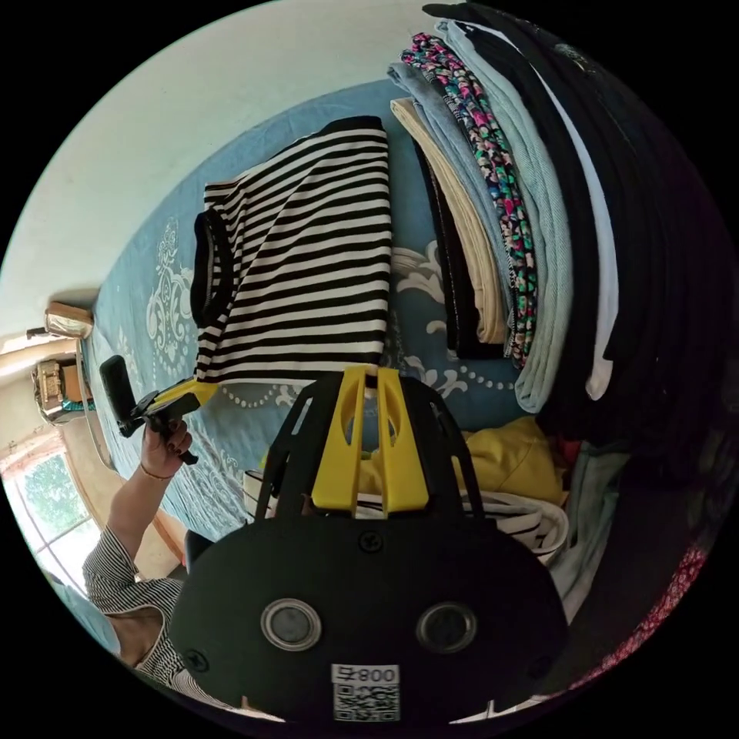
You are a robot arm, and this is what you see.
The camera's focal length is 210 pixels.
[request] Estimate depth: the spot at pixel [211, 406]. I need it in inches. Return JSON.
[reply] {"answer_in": 15.0}
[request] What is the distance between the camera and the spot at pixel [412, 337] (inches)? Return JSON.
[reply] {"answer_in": 10.5}
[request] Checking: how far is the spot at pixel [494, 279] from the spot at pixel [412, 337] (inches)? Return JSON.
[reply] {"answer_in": 4.8}
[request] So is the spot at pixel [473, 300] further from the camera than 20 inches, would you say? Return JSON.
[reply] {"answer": false}
